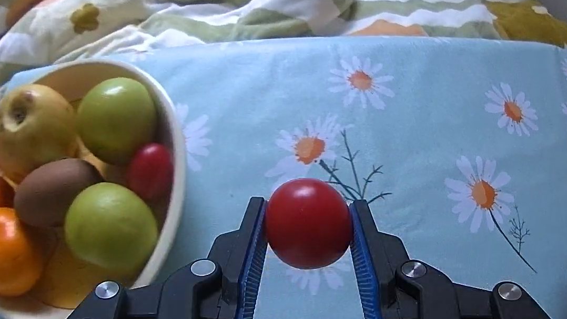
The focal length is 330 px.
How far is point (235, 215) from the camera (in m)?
0.194
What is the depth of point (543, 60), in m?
0.304
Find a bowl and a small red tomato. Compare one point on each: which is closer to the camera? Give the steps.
Bowl: at (73, 79), depth: about 20.8 cm
Small red tomato: at (306, 215), depth: about 10.3 cm
Comparison: 10.3 < 20.8
Closer: small red tomato
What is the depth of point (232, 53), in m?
0.266
